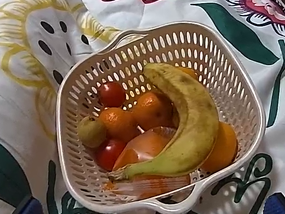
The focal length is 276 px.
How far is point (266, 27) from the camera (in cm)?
40.5
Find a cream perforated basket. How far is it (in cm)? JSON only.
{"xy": [71, 145], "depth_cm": 23.7}
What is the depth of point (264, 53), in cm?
32.7
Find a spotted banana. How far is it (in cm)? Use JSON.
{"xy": [192, 119], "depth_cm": 21.0}
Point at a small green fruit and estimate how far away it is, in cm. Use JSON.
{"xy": [92, 131], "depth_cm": 24.6}
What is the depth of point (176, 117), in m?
0.263
